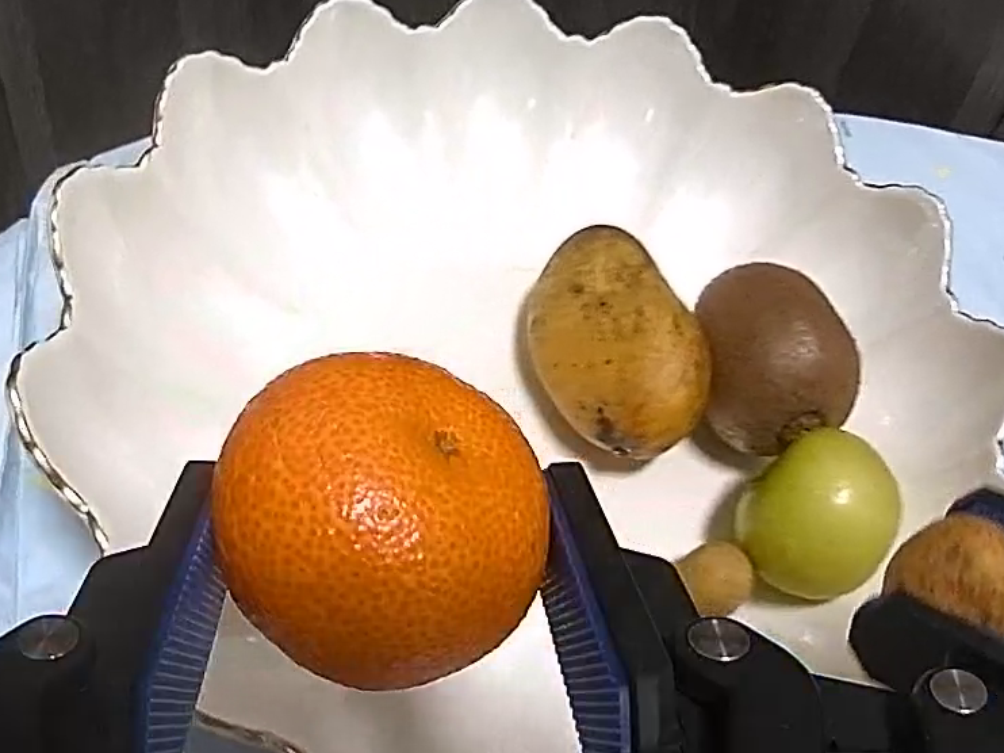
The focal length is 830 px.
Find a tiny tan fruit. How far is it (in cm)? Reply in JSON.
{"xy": [966, 569], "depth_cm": 10.3}
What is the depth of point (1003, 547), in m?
0.103
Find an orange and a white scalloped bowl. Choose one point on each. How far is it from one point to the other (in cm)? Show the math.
Orange: at (379, 508), depth ≈ 9.2 cm
White scalloped bowl: at (379, 190), depth ≈ 28.8 cm
Gap across the image ≈ 5.5 cm
Depth gap = 28.8 - 9.2 = 19.6 cm
Straight-line distance = √(gap across the image² + depth gap²) = √(5.5² + 19.6²) = 20.4 cm
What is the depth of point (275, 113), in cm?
26.5
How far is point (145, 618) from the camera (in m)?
0.083
